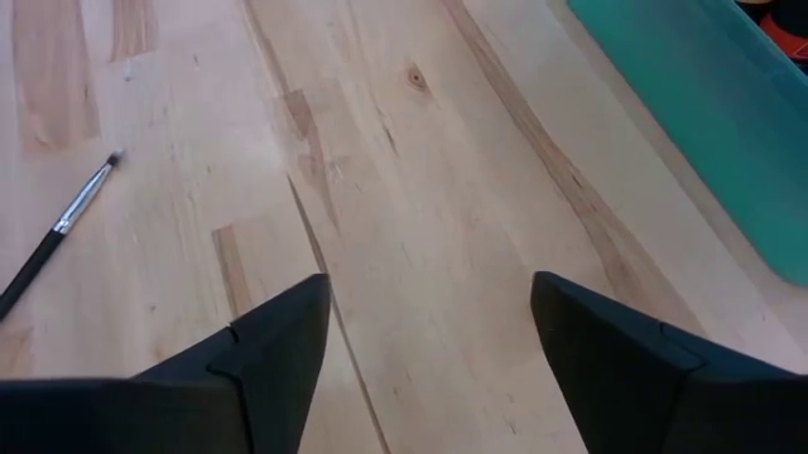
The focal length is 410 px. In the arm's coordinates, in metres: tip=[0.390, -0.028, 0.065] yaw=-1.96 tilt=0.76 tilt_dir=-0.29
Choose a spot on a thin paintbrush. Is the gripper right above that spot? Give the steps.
Thin paintbrush: pixel (59, 228)
Spot straight below the gripper: (441, 332)
Gap right in the image ≈ -0.184 m
Gap up in the image ≈ 0.049 m
Image right, in the arm's axes = (cos(yaw), sin(yaw)) = (cos(-1.96), sin(-1.96)) = (-0.379, -0.925)
Image up, in the arm's axes = (-sin(yaw), cos(yaw)) = (0.925, -0.379)
Move = gap right × image right + gap up × image up = -0.184 × (-0.379, -0.925) + 0.049 × (0.925, -0.379) = (0.115, 0.152) m
Goal = tip + move = (0.390, -0.028) + (0.115, 0.152) = (0.505, 0.124) m
Length of the move = √(0.115² + 0.152²) = 0.191 m
Lined up (within 0.02 m)? 0.191 ≥ 0.02, so no
